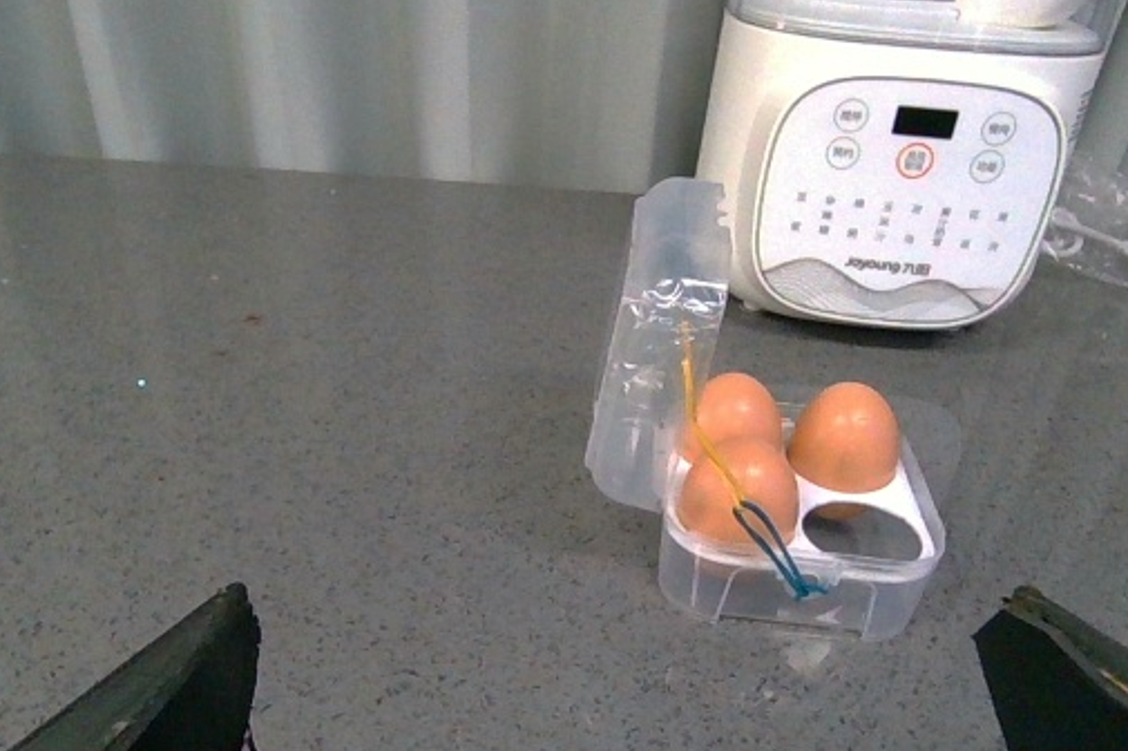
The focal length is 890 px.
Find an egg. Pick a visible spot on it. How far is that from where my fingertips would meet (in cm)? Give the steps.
Where the fingertips would meet: at (618, 619), depth ≈ 10.2 cm
Egg: at (845, 441), depth ≈ 34.0 cm
Ahead = object depth - fingertip depth = 34.0 - 10.2 = 23.8 cm
Right of the fingertips ≈ 10.8 cm
Down from the fingertips ≈ -1.8 cm
Straight-line distance = √(ahead² + right² + down²) = √(23.8² + 10.8² + (-1.8)²) = 26.2 cm
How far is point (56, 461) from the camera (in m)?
0.391
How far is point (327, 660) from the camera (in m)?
0.302
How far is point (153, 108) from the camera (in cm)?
75.1
